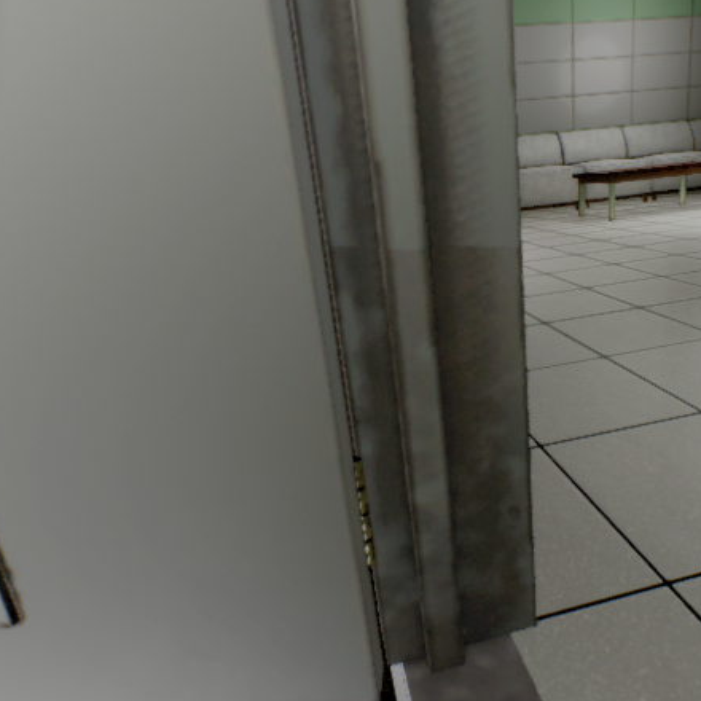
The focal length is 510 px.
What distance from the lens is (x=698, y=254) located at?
128 inches

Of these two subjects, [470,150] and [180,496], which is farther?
[180,496]

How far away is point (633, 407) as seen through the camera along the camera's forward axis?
1446 mm

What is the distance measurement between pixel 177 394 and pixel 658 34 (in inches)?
367

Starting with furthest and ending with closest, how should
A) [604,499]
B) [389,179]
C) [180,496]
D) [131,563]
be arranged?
[604,499]
[131,563]
[180,496]
[389,179]

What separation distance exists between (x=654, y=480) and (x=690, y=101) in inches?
349

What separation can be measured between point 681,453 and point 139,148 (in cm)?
131

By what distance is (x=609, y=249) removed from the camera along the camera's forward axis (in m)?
3.81

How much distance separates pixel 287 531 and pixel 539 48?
8.25 meters

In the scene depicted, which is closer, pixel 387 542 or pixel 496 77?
pixel 496 77

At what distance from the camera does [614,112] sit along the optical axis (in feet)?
23.8

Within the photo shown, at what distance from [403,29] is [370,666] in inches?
32.0

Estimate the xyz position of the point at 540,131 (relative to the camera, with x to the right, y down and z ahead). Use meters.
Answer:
(2.90, -3.33, 7.25)

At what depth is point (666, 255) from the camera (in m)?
3.33

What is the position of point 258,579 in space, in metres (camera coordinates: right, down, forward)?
(-0.12, 0.30, 0.72)

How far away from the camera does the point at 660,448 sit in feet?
4.04

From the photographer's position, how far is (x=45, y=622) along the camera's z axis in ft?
2.62

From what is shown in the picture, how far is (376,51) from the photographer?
0.53 m

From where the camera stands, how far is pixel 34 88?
1.79 feet

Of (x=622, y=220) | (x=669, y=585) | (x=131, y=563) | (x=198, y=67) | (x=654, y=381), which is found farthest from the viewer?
(x=622, y=220)

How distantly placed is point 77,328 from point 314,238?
295 millimetres

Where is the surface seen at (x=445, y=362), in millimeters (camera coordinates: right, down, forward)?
(131, 15, 679)

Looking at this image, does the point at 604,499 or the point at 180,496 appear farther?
the point at 604,499
